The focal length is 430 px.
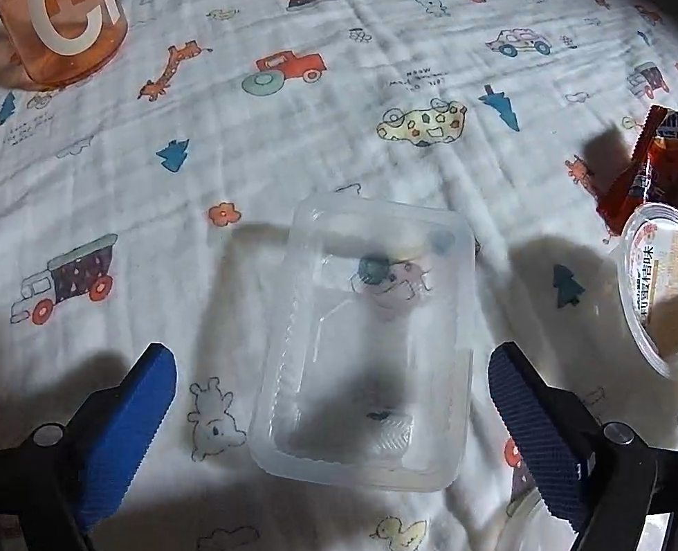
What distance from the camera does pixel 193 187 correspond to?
171 mm

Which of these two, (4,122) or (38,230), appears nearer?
(38,230)

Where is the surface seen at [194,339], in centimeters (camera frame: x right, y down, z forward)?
(-5.1, 2.3, 14.5)

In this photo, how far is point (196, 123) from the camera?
0.609 ft

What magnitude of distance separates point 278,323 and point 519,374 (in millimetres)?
84

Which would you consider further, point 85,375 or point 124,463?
point 85,375

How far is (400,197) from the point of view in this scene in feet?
0.566

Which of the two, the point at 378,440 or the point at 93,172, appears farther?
the point at 93,172

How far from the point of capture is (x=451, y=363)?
0.145m

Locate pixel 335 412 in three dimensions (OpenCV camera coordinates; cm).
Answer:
(-0.1, 4.6, 13.7)

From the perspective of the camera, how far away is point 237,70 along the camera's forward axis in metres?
0.202

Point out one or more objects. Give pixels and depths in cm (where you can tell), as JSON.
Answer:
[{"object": "small round tub", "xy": [670, 274], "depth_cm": 13.5}, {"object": "clear rectangular plastic tray", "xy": [372, 350]}]

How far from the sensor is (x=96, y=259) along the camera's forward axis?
15.5cm

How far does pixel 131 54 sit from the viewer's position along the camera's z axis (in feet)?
0.682

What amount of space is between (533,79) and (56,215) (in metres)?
0.264

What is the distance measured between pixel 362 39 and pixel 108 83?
14.9cm

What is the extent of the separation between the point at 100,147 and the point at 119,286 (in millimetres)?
78

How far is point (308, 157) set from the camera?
179mm
